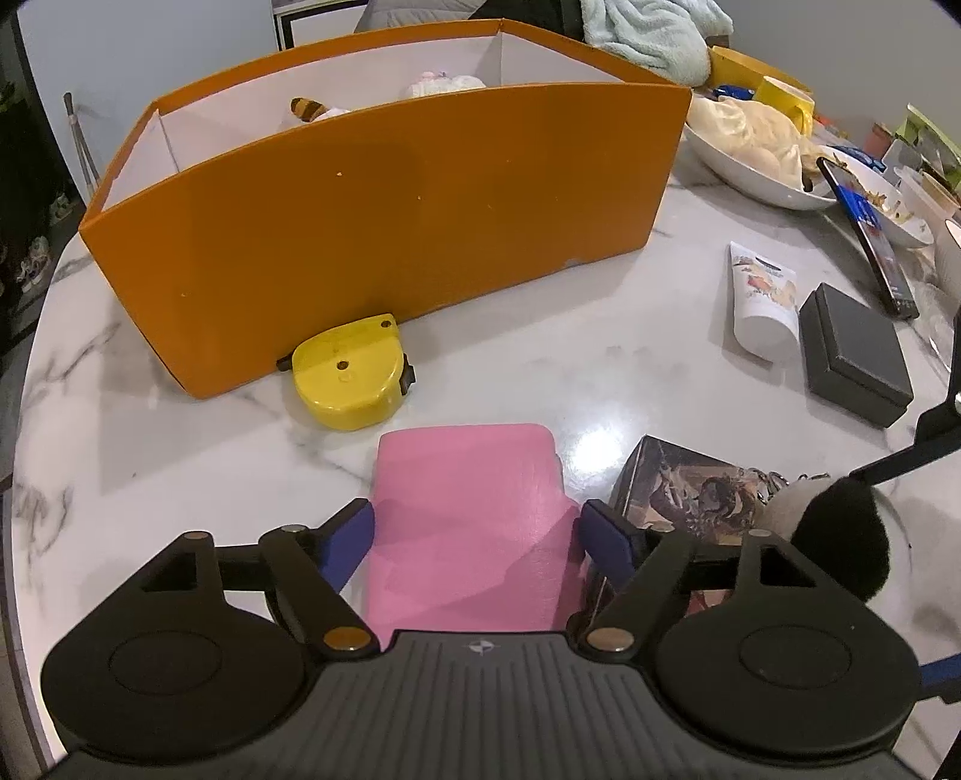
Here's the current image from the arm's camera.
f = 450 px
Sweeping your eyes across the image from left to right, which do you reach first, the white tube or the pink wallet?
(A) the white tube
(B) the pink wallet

B

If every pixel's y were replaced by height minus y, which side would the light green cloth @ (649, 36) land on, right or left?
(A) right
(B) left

A

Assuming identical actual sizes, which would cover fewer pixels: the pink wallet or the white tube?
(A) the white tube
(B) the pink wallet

A

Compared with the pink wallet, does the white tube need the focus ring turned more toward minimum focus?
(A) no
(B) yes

A

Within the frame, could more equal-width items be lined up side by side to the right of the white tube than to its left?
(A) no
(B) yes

A

